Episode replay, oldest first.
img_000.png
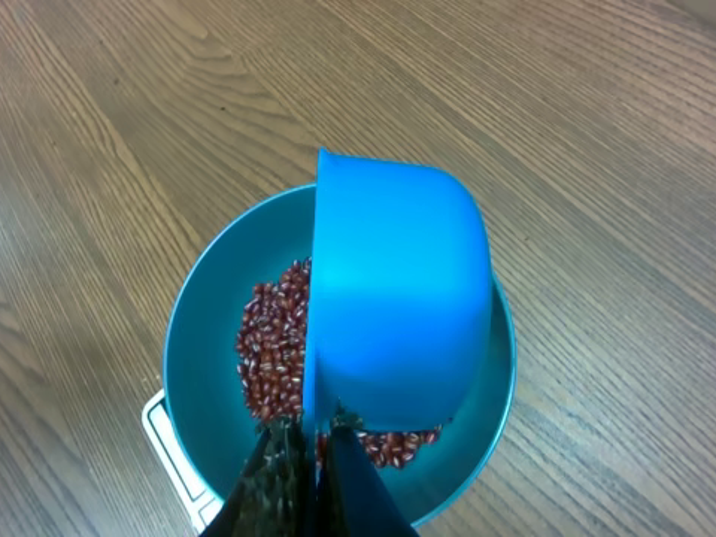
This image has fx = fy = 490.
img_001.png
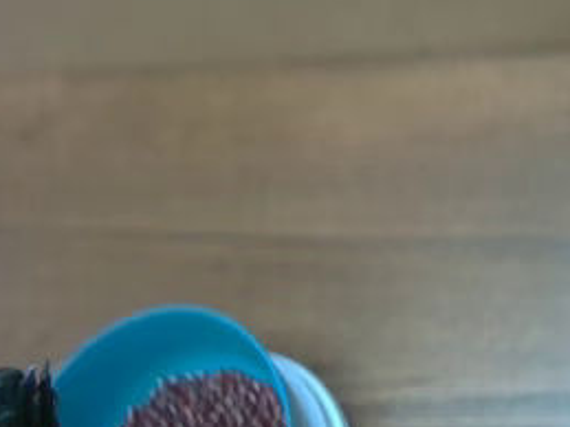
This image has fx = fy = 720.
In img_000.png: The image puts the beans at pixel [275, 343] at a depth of 0.280 m.
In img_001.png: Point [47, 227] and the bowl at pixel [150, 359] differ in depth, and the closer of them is the bowl at pixel [150, 359].
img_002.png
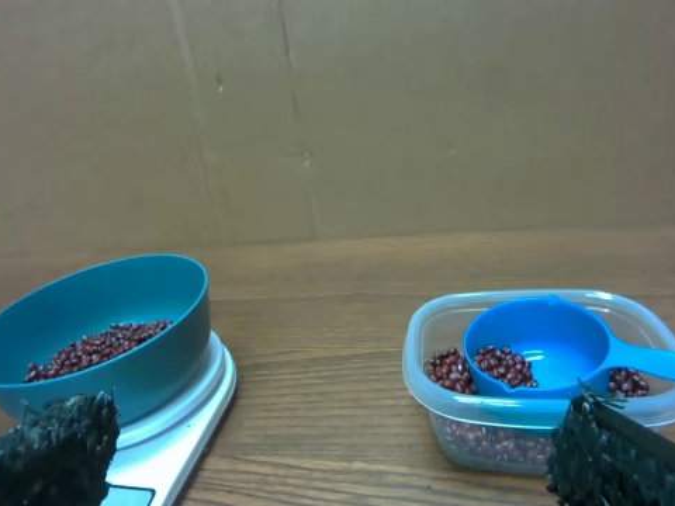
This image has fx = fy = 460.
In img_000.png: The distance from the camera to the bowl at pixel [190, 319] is 0.252 m.
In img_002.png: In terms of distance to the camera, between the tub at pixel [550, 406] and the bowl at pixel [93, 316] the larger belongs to the bowl.
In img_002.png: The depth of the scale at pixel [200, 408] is 0.340 m.
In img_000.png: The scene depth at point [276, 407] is 0.274 m.
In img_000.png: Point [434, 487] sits 0.220 m from the camera.
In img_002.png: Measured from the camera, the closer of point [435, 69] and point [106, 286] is point [106, 286].
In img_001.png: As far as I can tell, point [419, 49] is 0.564 m from the camera.
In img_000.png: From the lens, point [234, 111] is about 0.404 m away.
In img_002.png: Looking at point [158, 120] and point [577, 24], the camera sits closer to point [577, 24].
